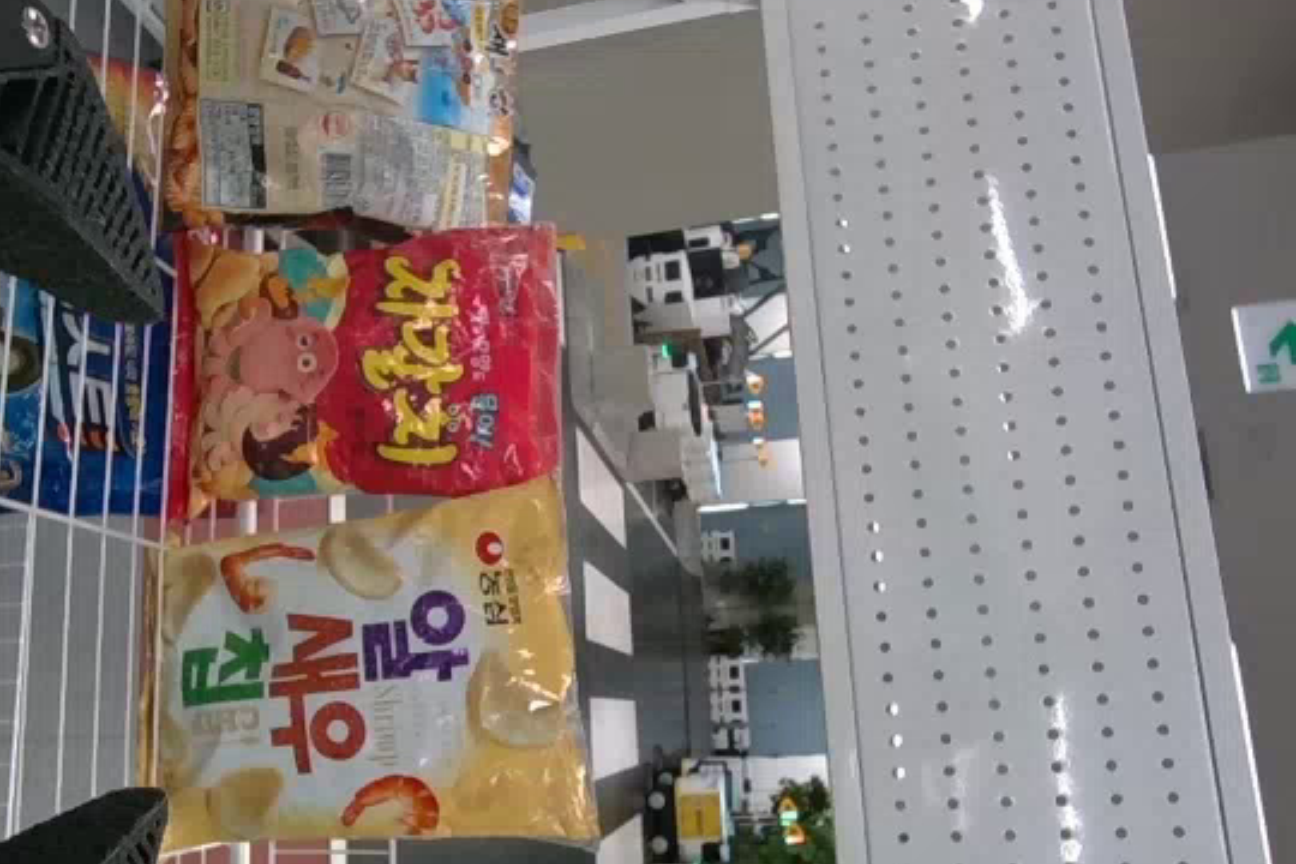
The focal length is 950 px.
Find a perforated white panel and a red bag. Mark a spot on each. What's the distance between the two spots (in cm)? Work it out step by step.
Perforated white panel: at (1009, 560), depth ≈ 47.9 cm
Red bag: at (373, 368), depth ≈ 52.0 cm
Gap in the image plane ≈ 34.7 cm
Depth gap = 52.0 - 47.9 = 4.1 cm
Distance = √(gap in the image plane² + depth gap²) = √(34.7² + 4.1²) = 34.9 cm
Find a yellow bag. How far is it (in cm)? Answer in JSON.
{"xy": [373, 666], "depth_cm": 47.0}
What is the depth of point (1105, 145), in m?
0.506
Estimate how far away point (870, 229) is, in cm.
52.6
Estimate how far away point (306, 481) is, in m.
0.518
